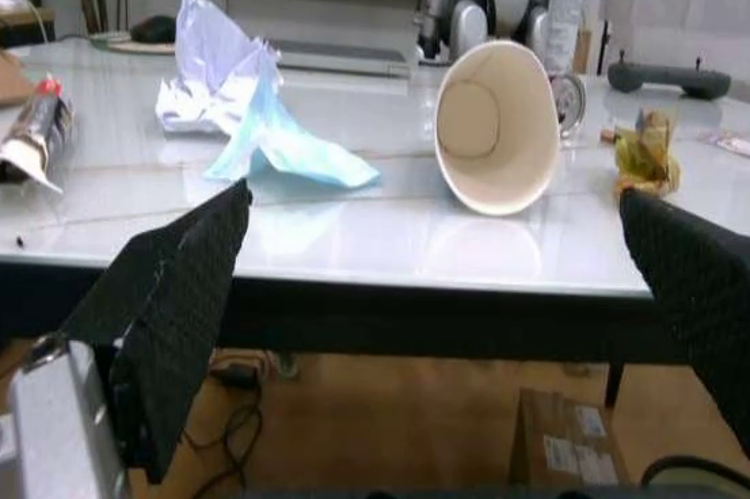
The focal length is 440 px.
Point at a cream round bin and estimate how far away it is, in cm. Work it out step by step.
Pixel: (495, 117)
Edges: (434, 128), (558, 128)
Size in the image = 558 - 434 = 124 px
Actual size ≈ 8.5 cm
Distance from the camera = focal length × actual size / size in the image = 440 × 8.5 / 124 = 30.2 cm
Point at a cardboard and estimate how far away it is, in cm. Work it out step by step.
Pixel: (564, 446)
Edges: (514, 436), (618, 450)
Size in the image = √((618 - 514)² + (450 - 436)²) = 105 px
Actual size ≈ 21.9 cm
Distance from the camera = focal length × actual size / size in the image = 440 × 21.9 / 105 = 91.8 cm
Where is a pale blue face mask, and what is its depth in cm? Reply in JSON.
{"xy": [266, 137], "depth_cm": 29.7}
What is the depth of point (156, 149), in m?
0.352
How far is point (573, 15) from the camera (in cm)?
77.0
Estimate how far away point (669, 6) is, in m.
1.811
